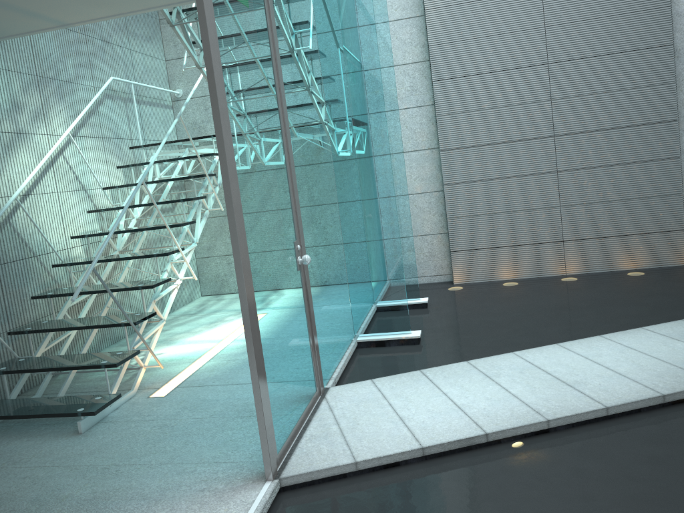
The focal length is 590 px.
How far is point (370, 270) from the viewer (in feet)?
12.7

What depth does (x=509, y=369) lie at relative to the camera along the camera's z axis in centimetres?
304

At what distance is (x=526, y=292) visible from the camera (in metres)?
4.86

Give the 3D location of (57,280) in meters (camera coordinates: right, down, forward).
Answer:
(-1.96, 0.31, 4.08)

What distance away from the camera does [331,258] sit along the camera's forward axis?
139 inches

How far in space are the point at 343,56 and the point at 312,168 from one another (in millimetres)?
884

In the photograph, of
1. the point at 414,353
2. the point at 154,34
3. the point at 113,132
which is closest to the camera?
the point at 414,353

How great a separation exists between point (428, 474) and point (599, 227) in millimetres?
3675

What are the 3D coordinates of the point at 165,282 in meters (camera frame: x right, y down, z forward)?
(-1.09, 0.28, 3.64)

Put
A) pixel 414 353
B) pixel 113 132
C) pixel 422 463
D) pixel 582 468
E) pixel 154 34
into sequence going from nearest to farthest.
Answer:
pixel 582 468, pixel 422 463, pixel 414 353, pixel 113 132, pixel 154 34

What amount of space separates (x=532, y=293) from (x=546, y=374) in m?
1.98

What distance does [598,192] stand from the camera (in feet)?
16.9

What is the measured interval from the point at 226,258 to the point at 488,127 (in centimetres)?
288

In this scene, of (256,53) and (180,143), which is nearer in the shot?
(256,53)

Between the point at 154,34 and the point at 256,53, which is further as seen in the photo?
the point at 154,34

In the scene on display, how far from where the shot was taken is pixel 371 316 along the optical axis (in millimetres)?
3922

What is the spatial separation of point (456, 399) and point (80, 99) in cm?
358

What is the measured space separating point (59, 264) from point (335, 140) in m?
1.98

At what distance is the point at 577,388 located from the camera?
2692mm

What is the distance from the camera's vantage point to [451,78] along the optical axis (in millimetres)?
5277

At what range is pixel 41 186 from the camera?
4008 mm

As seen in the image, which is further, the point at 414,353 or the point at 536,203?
the point at 536,203

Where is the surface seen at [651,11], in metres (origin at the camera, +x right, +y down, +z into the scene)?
(2.56, -1.86, 4.90)
